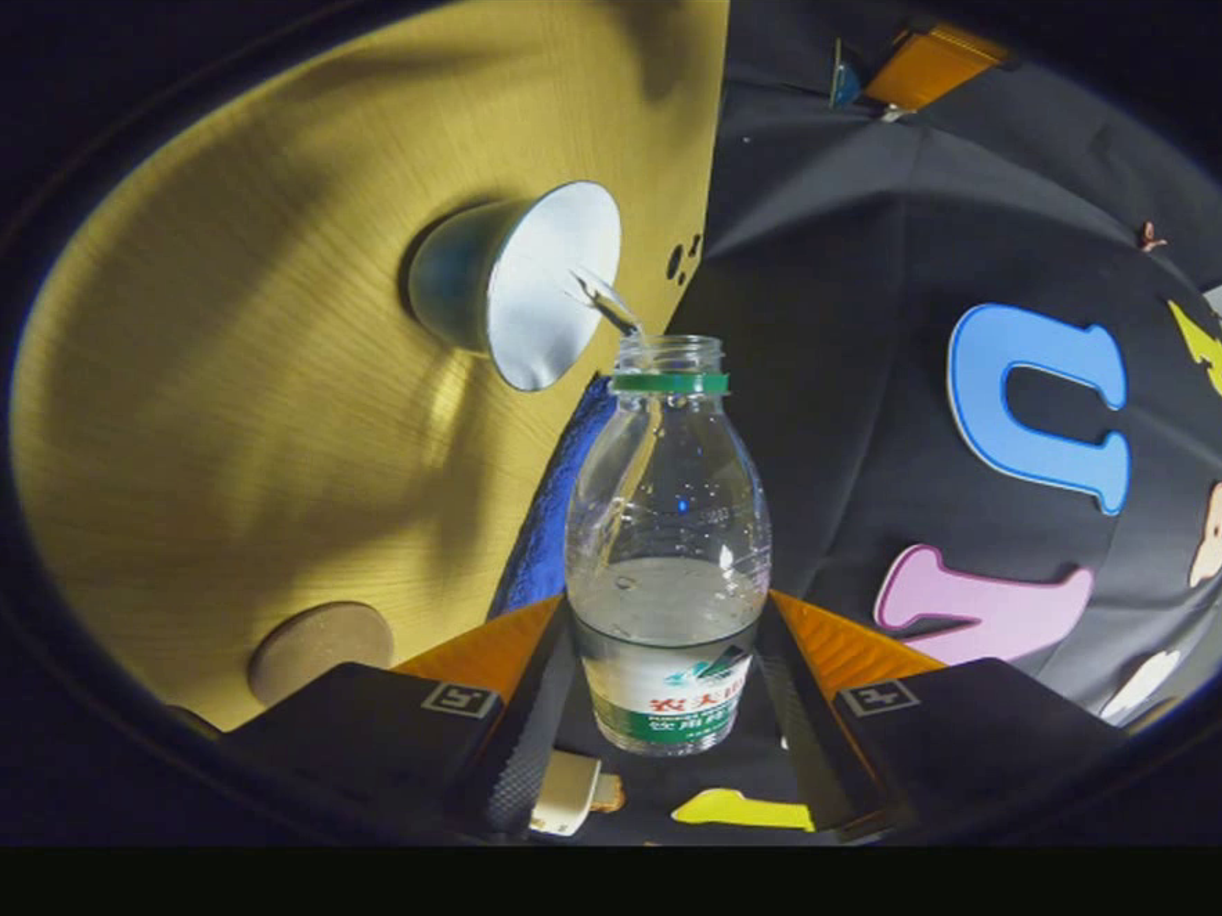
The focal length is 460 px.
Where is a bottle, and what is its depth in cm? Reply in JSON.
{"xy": [667, 515], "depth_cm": 11.3}
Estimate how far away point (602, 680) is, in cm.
12.9
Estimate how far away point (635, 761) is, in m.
0.455
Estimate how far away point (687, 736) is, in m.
0.129
